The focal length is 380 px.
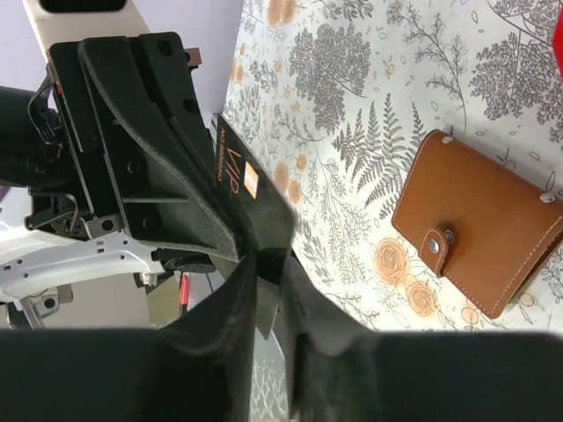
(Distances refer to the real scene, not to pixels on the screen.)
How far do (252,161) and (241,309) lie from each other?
0.055 metres

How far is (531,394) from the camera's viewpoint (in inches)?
1.20

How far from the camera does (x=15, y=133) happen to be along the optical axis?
0.228 m

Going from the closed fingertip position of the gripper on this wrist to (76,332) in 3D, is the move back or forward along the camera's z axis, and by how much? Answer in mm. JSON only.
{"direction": "back", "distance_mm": 116}

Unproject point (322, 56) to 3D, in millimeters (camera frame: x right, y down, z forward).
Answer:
(43, -162, 402)

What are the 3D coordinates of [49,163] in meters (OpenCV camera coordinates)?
(-0.158, -0.033, 0.254)

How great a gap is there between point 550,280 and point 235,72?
0.547 m

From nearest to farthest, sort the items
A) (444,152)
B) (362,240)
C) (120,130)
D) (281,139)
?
(120,130) < (444,152) < (362,240) < (281,139)

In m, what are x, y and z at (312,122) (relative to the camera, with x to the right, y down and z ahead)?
(0.035, -0.098, 0.426)

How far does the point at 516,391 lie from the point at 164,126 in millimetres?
169

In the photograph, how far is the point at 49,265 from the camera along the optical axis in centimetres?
42.8

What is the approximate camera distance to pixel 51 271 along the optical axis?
428 millimetres

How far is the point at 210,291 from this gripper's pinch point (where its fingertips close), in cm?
70.2

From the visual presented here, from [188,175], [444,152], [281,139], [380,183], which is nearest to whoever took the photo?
[188,175]

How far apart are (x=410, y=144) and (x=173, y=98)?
0.193m

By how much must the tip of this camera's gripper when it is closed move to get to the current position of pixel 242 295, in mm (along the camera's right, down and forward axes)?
(-6, 2, -51)

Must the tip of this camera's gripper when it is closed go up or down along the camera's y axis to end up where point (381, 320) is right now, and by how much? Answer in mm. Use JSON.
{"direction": "down", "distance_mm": 77}

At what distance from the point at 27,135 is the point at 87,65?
3.84 inches

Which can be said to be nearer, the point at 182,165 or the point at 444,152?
the point at 182,165

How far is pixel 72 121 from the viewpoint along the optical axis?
178mm

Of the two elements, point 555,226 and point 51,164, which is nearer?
point 555,226

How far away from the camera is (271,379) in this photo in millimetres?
545

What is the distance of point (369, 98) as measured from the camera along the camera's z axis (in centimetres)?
34.1

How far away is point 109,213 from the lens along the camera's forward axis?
0.661ft

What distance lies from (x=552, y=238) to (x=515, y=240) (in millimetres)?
19

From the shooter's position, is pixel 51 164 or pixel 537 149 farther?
pixel 51 164

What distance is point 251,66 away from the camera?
0.571 m
